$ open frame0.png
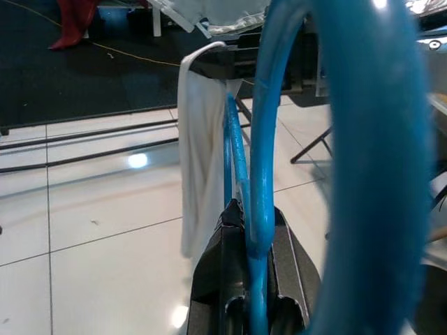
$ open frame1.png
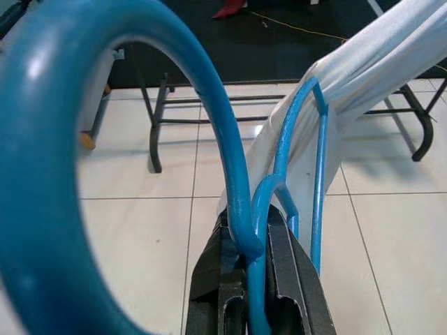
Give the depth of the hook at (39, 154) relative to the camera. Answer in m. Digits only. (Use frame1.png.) 0.045
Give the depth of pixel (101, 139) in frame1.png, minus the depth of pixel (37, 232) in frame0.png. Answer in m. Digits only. 0.244
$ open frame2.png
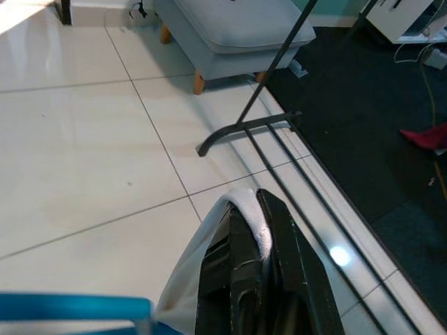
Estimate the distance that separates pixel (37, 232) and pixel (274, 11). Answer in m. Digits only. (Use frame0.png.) 0.984
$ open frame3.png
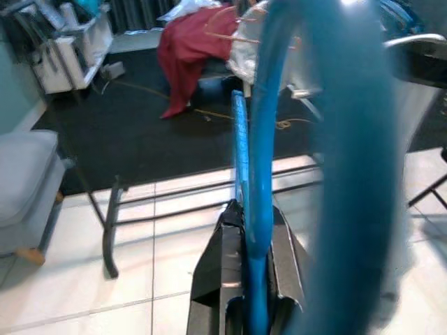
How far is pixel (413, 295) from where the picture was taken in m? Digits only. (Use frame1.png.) 0.733
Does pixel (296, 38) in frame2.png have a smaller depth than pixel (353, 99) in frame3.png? no
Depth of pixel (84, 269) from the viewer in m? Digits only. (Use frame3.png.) 0.961
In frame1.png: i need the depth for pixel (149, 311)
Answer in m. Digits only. 0.739
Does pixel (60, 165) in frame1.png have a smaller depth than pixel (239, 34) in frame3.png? yes
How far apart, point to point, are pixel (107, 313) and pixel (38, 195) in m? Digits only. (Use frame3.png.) 0.445
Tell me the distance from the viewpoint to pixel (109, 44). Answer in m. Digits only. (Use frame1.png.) 0.052
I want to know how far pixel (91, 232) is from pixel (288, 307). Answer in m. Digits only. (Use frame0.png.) 0.918
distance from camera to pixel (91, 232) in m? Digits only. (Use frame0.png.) 0.858
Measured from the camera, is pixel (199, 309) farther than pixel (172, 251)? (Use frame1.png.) no
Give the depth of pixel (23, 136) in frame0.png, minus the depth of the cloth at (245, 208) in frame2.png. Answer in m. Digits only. 0.957
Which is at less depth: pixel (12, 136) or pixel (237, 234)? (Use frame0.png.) pixel (237, 234)
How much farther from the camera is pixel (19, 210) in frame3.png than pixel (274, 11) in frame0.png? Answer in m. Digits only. 0.762
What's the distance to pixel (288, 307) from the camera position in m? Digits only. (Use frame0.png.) 0.062
